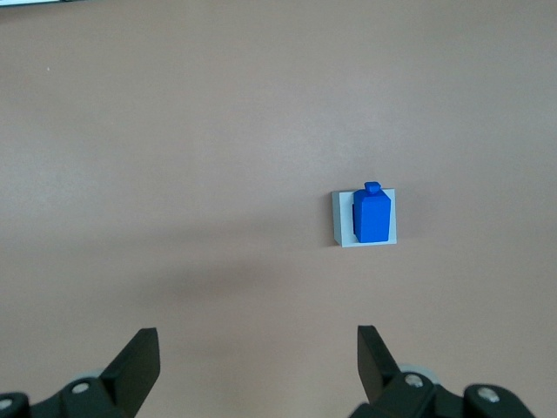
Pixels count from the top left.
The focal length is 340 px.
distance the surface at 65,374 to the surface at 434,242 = 755 mm
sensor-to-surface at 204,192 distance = 623 mm
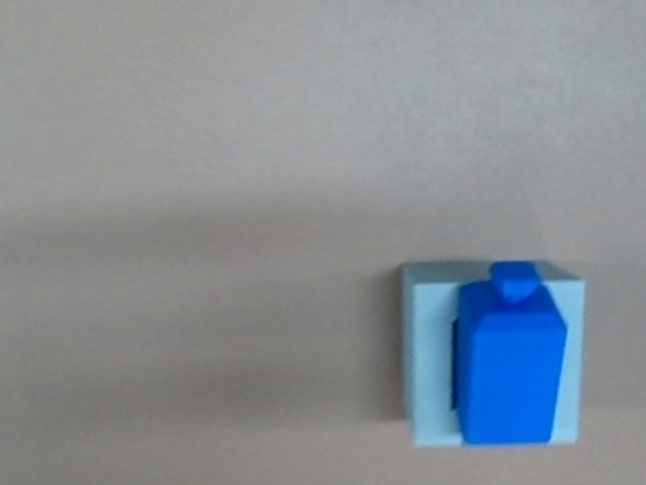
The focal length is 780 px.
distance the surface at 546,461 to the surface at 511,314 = 185 mm
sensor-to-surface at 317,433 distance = 501 mm
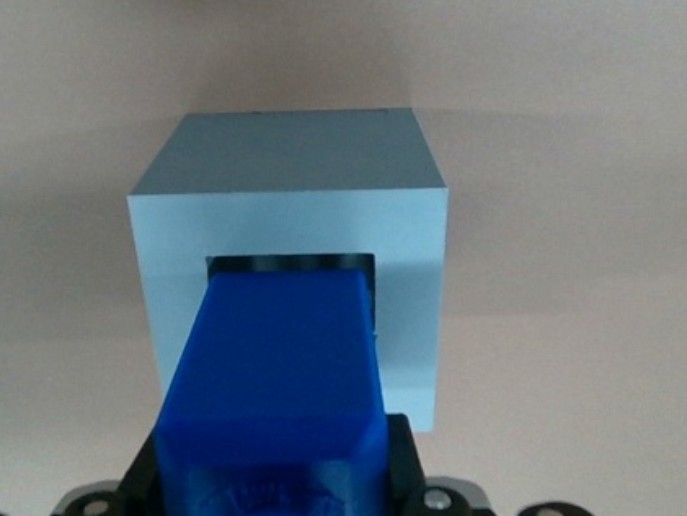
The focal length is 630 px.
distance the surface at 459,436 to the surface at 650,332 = 106 mm
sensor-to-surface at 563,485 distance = 347 mm
